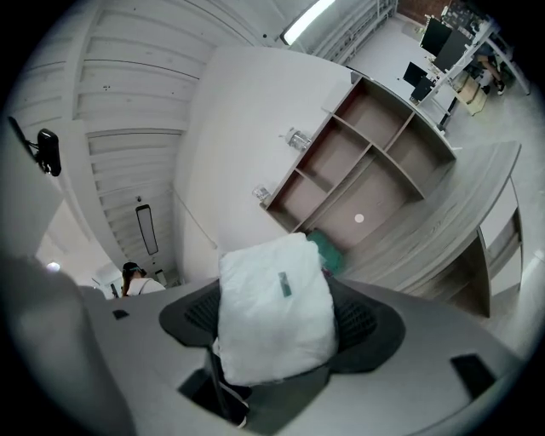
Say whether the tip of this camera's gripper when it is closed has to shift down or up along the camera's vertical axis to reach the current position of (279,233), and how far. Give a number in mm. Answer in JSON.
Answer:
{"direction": "down", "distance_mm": 68}

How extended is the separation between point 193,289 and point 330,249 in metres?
0.769

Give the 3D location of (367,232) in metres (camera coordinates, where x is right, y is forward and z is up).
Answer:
(0.523, 0.636, -0.088)

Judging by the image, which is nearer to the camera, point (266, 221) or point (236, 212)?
point (266, 221)

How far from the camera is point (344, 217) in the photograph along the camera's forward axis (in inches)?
26.85

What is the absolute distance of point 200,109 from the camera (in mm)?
1018

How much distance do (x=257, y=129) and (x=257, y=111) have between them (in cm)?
14.2

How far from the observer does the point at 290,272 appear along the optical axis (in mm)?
75

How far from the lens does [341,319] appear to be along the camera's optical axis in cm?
6.0

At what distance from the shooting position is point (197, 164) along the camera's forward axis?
125.1 centimetres

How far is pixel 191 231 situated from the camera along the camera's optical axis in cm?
180.1

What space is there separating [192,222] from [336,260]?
186.9 centimetres

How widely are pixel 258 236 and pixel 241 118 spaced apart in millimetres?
948

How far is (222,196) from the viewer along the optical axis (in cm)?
115.8

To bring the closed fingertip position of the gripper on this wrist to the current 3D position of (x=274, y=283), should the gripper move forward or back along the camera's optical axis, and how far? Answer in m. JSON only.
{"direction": "back", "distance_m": 0.034}

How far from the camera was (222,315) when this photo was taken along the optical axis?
6.6cm

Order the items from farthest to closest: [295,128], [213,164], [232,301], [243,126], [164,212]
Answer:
[164,212], [213,164], [243,126], [295,128], [232,301]

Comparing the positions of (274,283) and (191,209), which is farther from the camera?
(191,209)

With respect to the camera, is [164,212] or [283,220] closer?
[283,220]

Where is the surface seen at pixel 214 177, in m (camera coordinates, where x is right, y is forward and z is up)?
(-0.589, 1.154, 0.387)

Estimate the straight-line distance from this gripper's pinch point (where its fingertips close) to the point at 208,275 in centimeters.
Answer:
239.0

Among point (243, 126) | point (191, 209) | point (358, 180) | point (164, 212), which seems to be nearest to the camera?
point (358, 180)

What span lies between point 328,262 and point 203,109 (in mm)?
1738

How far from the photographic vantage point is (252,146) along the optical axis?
2.794ft

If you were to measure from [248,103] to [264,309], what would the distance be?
114.7 cm

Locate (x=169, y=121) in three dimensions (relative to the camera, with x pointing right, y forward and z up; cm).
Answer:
(-115.3, 96.8, 104.7)

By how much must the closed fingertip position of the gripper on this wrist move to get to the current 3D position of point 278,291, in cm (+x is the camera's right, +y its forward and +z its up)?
(0.9, -3.6, 0.9)
